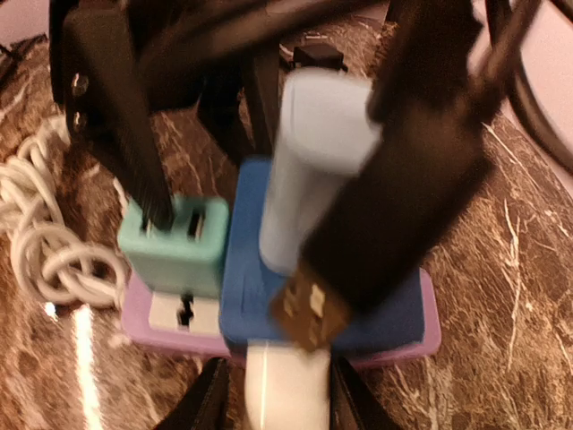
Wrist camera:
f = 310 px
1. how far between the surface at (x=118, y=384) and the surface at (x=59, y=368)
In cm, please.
approx. 3.9 cm
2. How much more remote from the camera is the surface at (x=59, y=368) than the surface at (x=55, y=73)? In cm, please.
approx. 2.6 cm
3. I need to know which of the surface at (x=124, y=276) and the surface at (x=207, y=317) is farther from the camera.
the surface at (x=124, y=276)
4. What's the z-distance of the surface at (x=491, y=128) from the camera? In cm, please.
approx. 32.6 cm
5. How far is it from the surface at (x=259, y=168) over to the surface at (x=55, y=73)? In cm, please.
approx. 10.4 cm
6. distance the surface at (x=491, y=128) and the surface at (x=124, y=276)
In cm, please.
approx. 43.3 cm
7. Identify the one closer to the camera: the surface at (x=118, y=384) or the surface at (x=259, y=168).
the surface at (x=259, y=168)
